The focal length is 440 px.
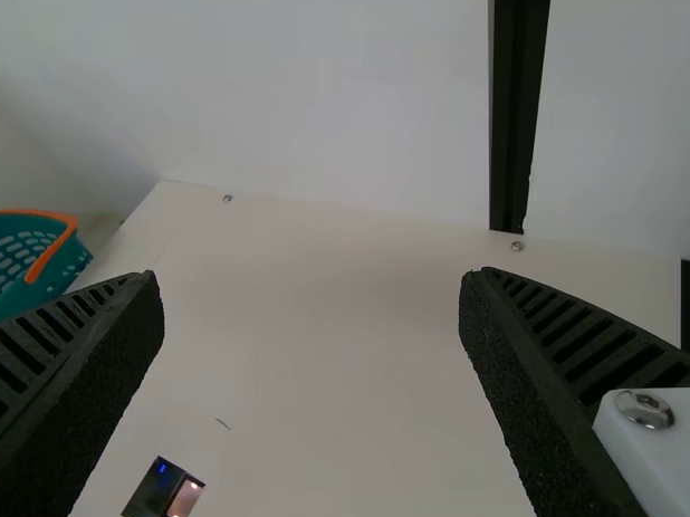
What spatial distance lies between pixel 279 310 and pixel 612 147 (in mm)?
390

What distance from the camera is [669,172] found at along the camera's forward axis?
1.267ft

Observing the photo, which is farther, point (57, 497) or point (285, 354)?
point (285, 354)

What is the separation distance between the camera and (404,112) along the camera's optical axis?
0.45 metres

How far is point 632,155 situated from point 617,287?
5.55 inches

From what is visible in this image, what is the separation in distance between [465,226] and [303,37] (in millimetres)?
289

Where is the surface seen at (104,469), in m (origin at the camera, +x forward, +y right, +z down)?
(0.469, -0.260, 0.228)

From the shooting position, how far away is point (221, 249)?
2.064 ft

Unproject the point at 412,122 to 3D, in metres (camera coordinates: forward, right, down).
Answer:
(0.456, 0.070, -0.142)

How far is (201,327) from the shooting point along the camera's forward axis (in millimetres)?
553

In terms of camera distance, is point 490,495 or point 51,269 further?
point 51,269

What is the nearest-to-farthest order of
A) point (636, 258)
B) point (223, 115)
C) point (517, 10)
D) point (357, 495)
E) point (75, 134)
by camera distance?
point (517, 10) → point (357, 495) → point (636, 258) → point (223, 115) → point (75, 134)

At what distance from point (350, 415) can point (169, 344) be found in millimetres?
255

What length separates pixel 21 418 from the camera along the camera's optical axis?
65 mm

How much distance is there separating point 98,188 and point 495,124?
0.82m

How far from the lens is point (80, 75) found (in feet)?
2.03

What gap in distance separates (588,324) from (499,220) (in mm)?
462

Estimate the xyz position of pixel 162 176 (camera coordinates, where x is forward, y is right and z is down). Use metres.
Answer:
(0.757, -0.317, -0.142)

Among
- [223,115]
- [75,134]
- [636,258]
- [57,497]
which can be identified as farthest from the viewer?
[75,134]

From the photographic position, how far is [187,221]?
2.245 ft

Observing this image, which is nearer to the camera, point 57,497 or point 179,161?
point 57,497

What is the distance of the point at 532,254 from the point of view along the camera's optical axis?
1.653ft

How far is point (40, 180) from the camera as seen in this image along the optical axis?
862 millimetres
